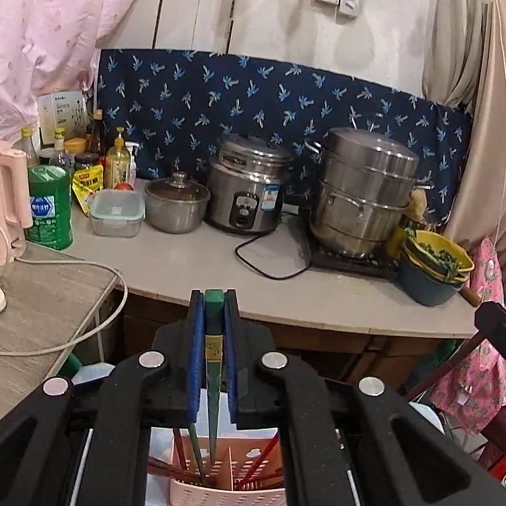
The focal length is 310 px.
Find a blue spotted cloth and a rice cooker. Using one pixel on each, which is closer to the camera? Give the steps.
Blue spotted cloth: at (174, 101), depth ~ 107.0 cm
Rice cooker: at (247, 177), depth ~ 84.4 cm
Compare the depths: 84.4 < 107.0
Closer: rice cooker
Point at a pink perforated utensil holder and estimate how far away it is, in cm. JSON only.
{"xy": [228, 460], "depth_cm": 26.5}
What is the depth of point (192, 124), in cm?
110.0
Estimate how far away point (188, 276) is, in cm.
70.6
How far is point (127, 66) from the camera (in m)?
1.029
